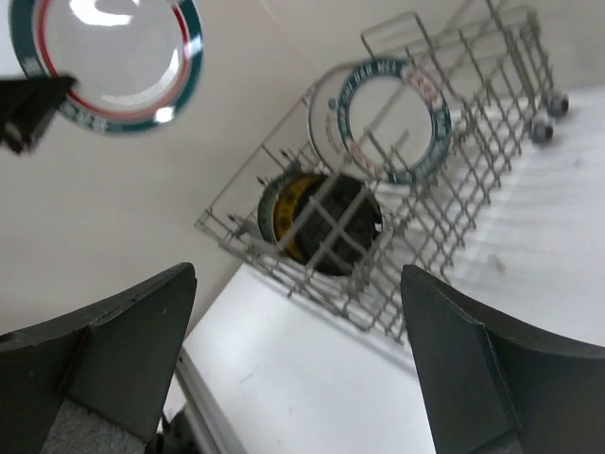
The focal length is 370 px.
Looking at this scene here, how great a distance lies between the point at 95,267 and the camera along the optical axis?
2.337 ft

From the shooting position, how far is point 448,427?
9.7cm

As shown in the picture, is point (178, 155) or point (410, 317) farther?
point (178, 155)

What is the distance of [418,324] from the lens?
12.3 cm

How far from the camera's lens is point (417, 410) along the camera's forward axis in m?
0.400

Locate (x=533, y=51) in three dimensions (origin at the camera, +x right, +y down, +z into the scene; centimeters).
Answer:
(30.6, -23.7, 50.4)

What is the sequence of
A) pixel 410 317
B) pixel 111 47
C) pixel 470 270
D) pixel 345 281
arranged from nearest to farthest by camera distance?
pixel 410 317
pixel 111 47
pixel 470 270
pixel 345 281

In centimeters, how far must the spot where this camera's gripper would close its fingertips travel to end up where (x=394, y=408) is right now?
34.4

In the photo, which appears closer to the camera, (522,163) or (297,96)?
(522,163)

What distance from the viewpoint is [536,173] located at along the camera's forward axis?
49.2 cm

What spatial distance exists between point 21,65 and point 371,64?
0.433 m

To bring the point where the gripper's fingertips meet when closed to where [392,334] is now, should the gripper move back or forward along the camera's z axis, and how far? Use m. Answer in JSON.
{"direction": "forward", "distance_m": 0.326}

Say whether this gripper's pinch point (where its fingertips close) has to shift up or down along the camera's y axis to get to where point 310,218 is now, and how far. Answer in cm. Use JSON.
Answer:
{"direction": "up", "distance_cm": 2.6}

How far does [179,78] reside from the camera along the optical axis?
0.415m

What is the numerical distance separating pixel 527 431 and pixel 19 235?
792mm

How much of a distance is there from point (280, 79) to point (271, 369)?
61.7 cm

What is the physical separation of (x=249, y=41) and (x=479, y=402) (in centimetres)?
85.5

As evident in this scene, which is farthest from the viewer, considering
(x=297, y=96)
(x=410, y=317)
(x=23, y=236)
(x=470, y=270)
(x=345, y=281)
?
(x=297, y=96)

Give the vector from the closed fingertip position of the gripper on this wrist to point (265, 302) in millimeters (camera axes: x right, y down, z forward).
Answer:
(-81, 129, 560)

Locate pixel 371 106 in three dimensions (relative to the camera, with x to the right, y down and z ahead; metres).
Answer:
(0.094, -0.180, 0.567)

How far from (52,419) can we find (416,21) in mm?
661

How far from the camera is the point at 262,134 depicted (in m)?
0.844

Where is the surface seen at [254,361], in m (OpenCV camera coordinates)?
(-0.094, 0.231, 0.621)

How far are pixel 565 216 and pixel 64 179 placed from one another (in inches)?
30.73

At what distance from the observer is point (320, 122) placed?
0.589 metres

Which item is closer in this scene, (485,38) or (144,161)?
(485,38)

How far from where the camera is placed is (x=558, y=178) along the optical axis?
1.533ft
